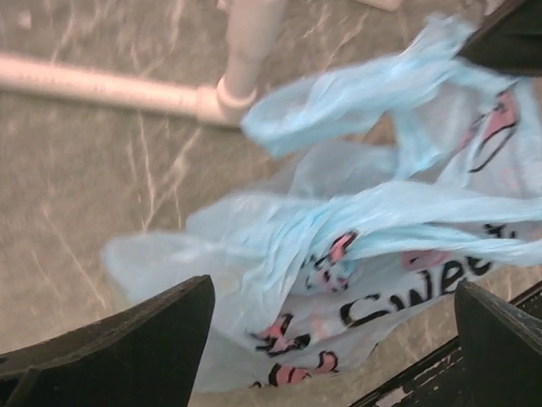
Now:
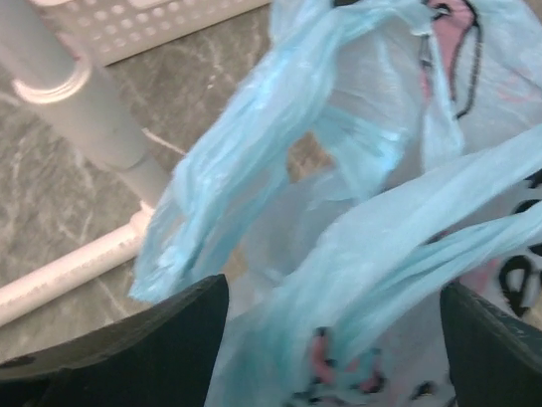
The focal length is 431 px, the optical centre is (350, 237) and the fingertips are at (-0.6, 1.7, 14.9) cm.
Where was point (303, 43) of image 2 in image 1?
[431, 64]
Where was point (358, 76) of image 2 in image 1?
[437, 105]
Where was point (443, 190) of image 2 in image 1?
[455, 201]
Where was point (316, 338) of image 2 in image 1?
[348, 236]
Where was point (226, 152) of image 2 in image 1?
[362, 87]
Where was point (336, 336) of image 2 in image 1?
[356, 241]
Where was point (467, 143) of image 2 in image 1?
[467, 187]
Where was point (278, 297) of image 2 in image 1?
[340, 202]
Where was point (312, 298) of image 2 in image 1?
[357, 214]
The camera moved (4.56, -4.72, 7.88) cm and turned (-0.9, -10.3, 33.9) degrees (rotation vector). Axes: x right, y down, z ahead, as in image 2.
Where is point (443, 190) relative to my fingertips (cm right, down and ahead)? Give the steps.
Same point in image 1: (455, 201)
Lens distortion: small
Without the rotation = (455, 201) rotated by (0.9, 10.3, -33.9) degrees = (494, 114)
Parallax in y = 114 − 190 = -76 px
Pixels from centre = 114 − 237 = -123 px
Depth = (focal length × move down − pixels from centre × move ahead) ÷ parallax = (431 × (-4.72) − (-123) × 7.88) ÷ (-76) = (-2034.32 − (-969.24)) ÷ (-76) = -1065.08 ÷ (-76) = 14.0 cm
Right of the camera = (x − centre x) × depth ÷ focal length = (443 − 350) × 14.0 ÷ 431 = 3.0 cm
Down from the camera = (y − centre y) × depth ÷ focal length = (190 − 237) × 14.0 ÷ 431 = -1.5 cm
Offset = (right, down, depth) − fingertips = (3.0, -1.5, 14.0) − (-0.6, 1.7, 14.9) = (3.6, -3.2, -0.9) cm
Between the fingers? no
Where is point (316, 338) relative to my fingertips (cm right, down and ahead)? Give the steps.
Same point in image 1: (348, 236)
Lens distortion: small
Without the rotation = (348, 236) rotated by (0.9, 10.3, -33.9) degrees = (420, 208)
Parallax in y = 208 − 338 = -130 px
Pixels from centre = 208 − 237 = -29 px
Depth = (focal length × move down − pixels from centre × move ahead) ÷ parallax = (431 × (-4.72) − (-29) × 7.88) ÷ (-130) = (-2034.32 − (-228.52)) ÷ (-130) = -1805.8 ÷ (-130) = 13.9 cm
Right of the camera = (x − centre x) × depth ÷ focal length = (316 − 350) × 13.9 ÷ 431 = -1.1 cm
Down from the camera = (y − centre y) × depth ÷ focal length = (338 − 237) × 13.9 ÷ 431 = 3.3 cm
Offset = (right, down, depth) − fingertips = (-1.1, 3.3, 13.9) − (-0.6, 1.7, 14.9) = (-0.5, 1.6, -1.0) cm
Between the fingers? yes
